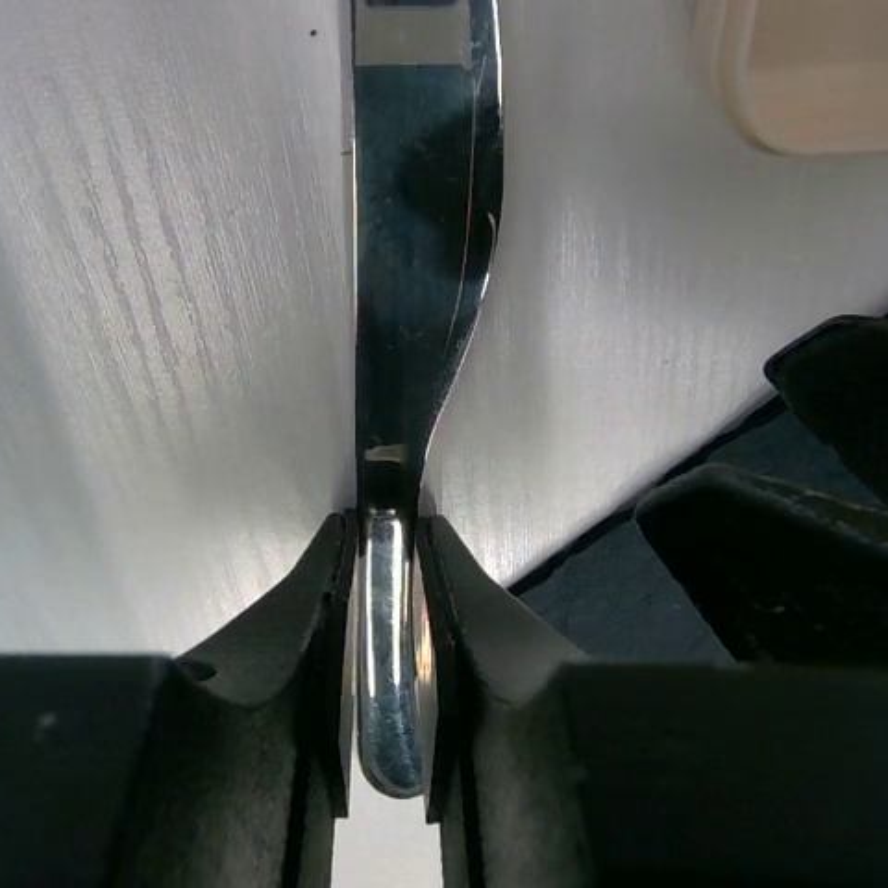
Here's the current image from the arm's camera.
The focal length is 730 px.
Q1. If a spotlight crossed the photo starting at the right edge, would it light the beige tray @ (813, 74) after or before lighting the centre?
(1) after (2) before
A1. (2) before

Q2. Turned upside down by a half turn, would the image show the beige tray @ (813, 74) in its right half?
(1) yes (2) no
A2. (2) no

